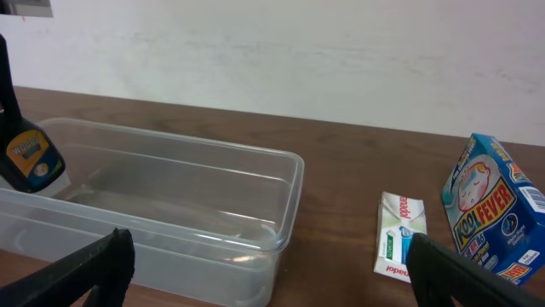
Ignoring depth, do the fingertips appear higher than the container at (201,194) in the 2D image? No.
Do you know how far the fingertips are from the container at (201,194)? It's 268mm.
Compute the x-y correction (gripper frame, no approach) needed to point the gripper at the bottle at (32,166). Move the gripper 238mm left and 55mm down.
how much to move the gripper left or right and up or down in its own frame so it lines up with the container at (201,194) Move the gripper 88mm left and 122mm down.
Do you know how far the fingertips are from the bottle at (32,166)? It's 297mm.
